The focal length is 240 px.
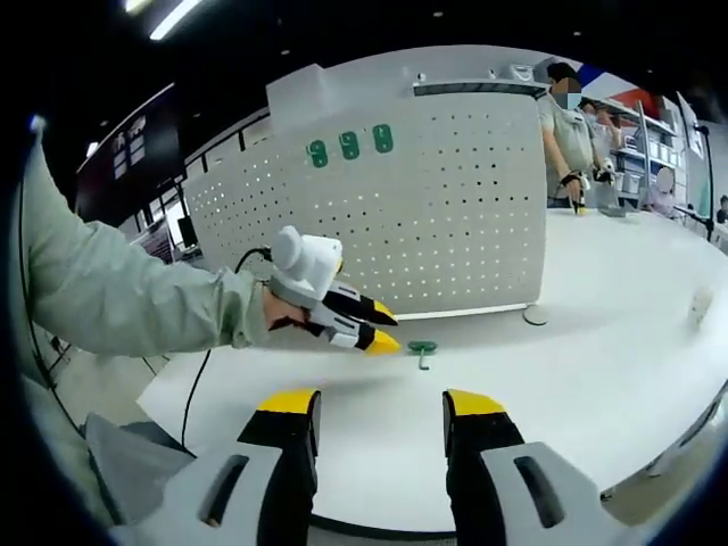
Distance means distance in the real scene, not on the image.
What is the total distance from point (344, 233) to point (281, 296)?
0.582 feet

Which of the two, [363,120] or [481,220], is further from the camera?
[481,220]

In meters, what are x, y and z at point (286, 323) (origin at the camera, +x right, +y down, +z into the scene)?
(-0.118, 0.056, 0.289)

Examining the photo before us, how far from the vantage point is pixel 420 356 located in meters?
0.351

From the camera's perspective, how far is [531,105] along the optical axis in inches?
9.15

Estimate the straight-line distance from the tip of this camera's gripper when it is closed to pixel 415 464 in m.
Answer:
0.161

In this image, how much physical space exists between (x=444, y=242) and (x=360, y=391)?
0.255m

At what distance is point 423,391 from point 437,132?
1.172 ft

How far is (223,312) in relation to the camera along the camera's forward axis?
223mm

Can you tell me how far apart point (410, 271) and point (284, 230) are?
0.232 metres

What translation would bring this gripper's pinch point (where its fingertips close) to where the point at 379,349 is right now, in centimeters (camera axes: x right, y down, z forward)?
(-1.0, 3.4, 17.2)

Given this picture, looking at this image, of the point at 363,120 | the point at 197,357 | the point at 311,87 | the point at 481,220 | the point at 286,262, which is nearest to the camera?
the point at 286,262

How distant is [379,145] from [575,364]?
16.93 inches

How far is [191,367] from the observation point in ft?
1.292

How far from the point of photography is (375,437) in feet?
0.788

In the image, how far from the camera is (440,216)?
347mm

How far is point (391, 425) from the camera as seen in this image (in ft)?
0.825

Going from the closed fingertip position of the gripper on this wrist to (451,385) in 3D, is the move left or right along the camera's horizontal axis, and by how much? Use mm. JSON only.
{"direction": "right", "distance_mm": 85}

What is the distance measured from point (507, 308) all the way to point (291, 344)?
0.413 metres

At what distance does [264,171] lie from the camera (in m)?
0.355

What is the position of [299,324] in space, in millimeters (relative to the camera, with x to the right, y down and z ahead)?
(-96, 55, 280)

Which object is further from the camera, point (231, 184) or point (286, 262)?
point (231, 184)

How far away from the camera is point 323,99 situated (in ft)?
7.009

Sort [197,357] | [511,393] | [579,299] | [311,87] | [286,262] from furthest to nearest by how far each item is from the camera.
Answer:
[311,87] > [197,357] > [579,299] > [511,393] > [286,262]

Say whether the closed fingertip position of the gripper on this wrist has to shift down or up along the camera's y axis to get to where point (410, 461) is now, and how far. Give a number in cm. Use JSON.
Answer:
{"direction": "down", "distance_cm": 14.0}

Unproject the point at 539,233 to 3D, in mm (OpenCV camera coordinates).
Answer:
(262, -75, 324)

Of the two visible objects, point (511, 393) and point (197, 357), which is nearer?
point (511, 393)
